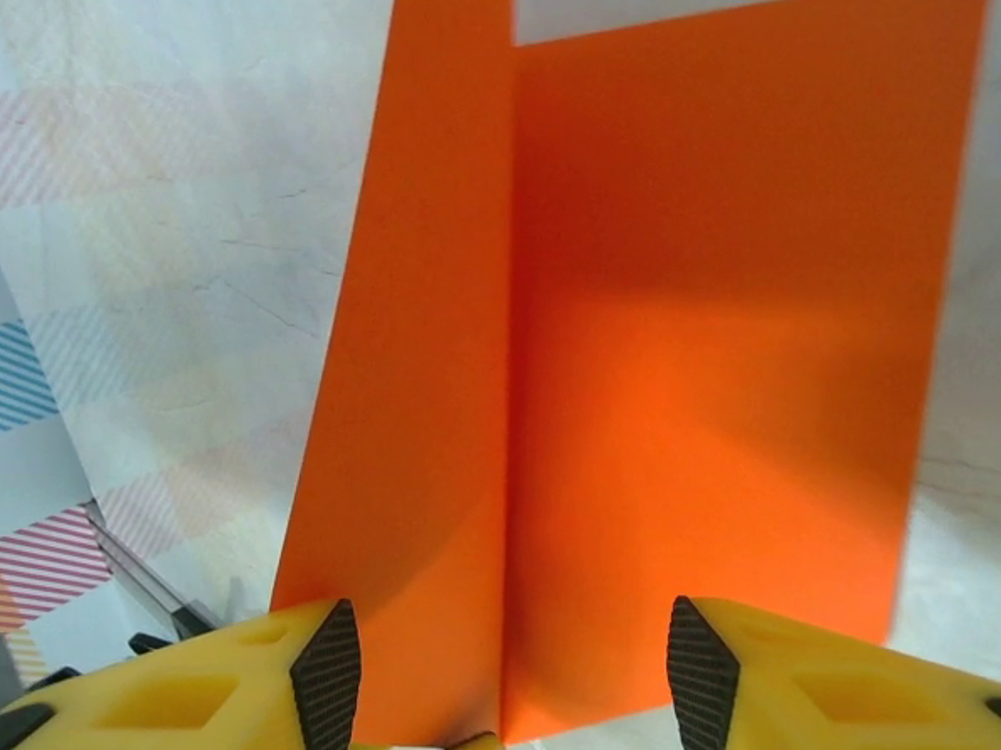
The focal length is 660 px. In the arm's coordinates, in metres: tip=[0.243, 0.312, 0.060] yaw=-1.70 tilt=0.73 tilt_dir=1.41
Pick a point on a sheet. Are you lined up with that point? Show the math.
Sheet: pixel (678, 364)
Going straight down, the gripper lands at: (684, 482)
Error right in the image ≈ -0.004 m
Error up in the image ≈ 0.024 m
Image right, in the arm's axes = (cos(yaw), sin(yaw)) = (cos(-1.70), sin(-1.70)) = (-0.129, -0.992)
Image up, in the arm's axes = (-sin(yaw), cos(yaw)) = (0.992, -0.129)
Move = error right * image right + error up * image up = -0.004 * (-0.129, -0.992) + 0.024 * (0.992, -0.129) = (0.024, 0.001) m
Target = tip + move = (0.243, 0.312) + (0.024, 0.001) = (0.267, 0.313) m
Distance to move = sqrt(0.024^2 + 0.001^2) = 0.024 m
Lined up (within 0.02 m)? 0.024 >= 0.02, so no
